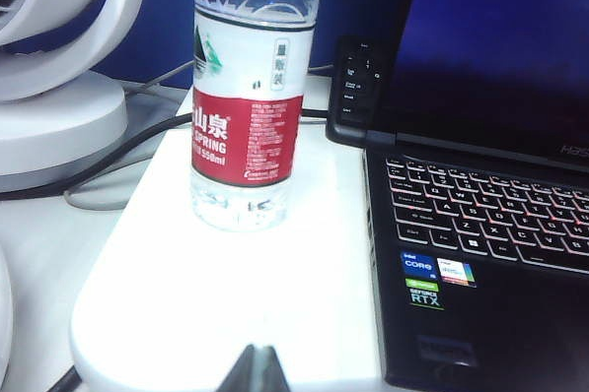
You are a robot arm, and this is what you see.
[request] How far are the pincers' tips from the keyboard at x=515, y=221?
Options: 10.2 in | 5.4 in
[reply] 10.2 in
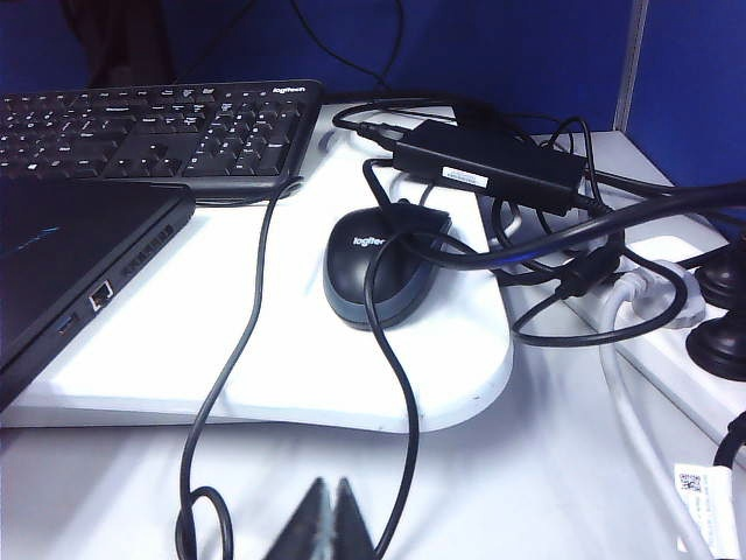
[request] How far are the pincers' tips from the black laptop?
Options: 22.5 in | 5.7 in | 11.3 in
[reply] 11.3 in
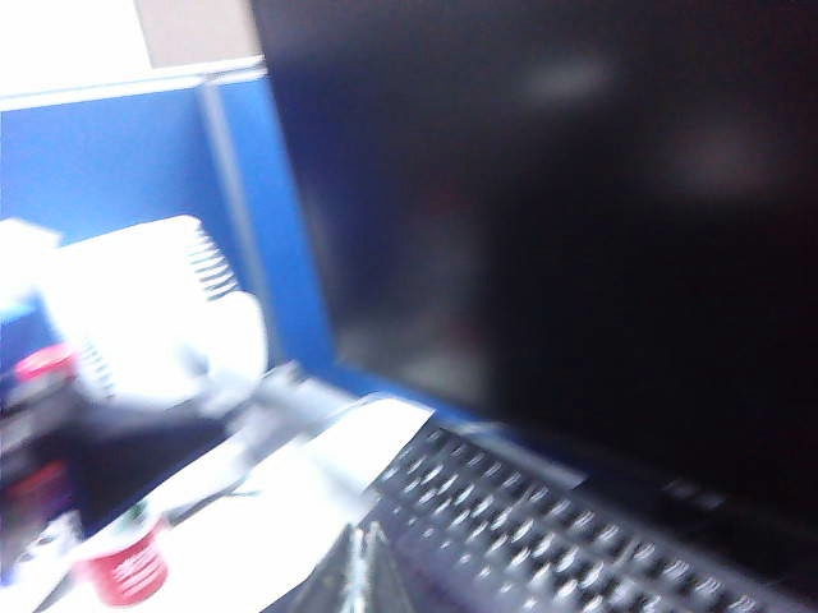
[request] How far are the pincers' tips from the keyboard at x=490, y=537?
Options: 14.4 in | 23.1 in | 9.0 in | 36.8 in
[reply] 14.4 in
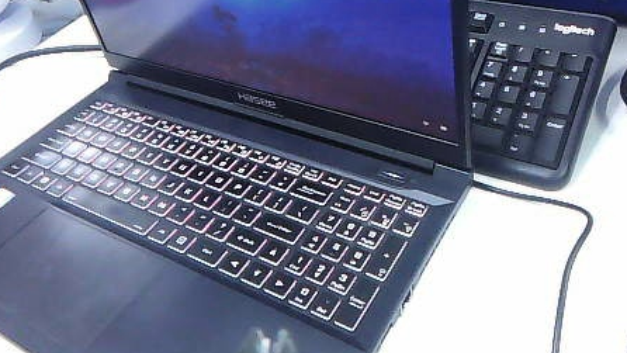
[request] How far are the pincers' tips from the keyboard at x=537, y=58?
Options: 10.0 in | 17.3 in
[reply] 17.3 in
